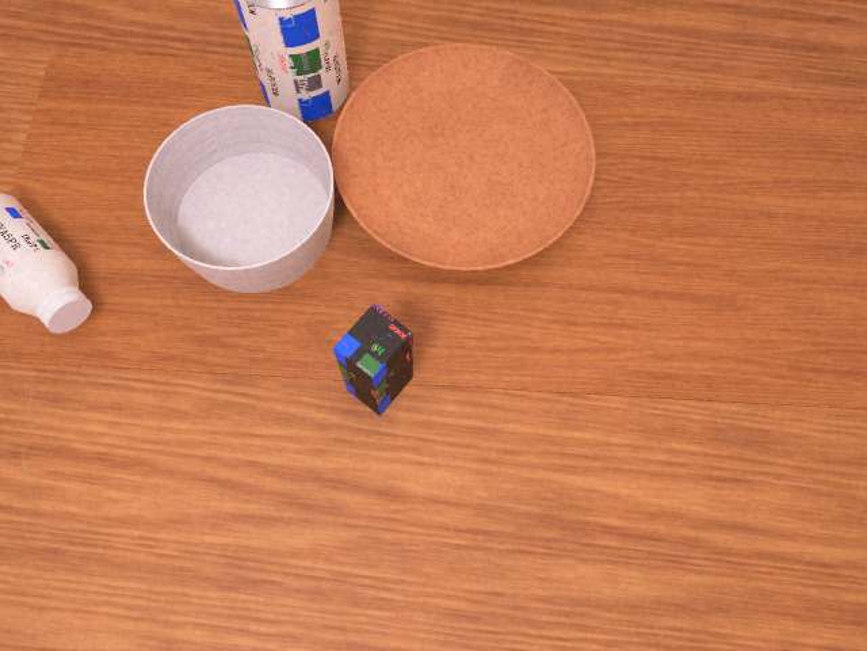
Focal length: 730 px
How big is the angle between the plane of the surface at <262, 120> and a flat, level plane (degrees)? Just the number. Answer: 85
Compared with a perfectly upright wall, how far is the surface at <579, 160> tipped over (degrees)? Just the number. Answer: 58
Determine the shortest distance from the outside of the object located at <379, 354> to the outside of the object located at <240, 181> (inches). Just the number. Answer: 2.8
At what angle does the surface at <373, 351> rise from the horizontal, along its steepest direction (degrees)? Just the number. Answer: 0
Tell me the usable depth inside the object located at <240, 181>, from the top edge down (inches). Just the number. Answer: 1.8
